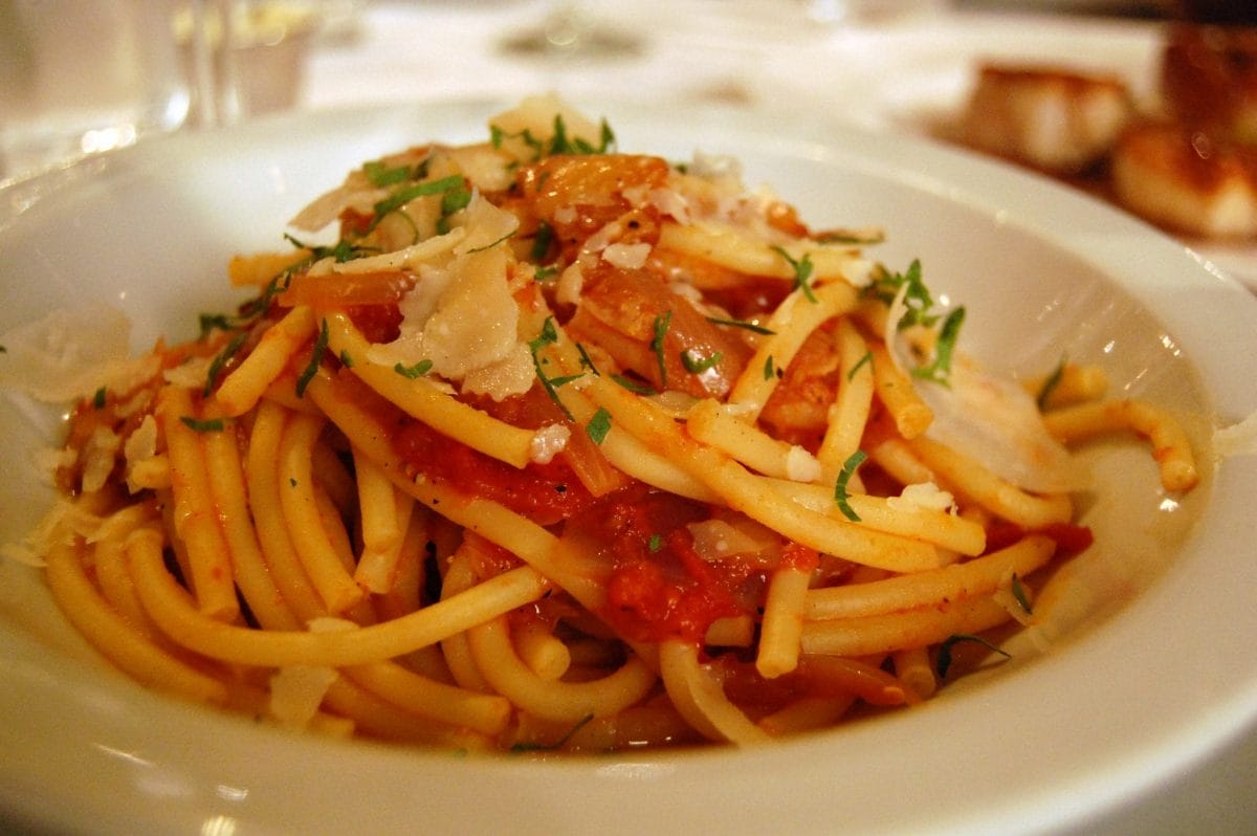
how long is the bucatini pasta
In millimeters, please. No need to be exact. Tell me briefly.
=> Maybe 148 millimetres.
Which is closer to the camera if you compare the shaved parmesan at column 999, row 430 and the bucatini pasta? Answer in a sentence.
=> The bucatini pasta is closest.
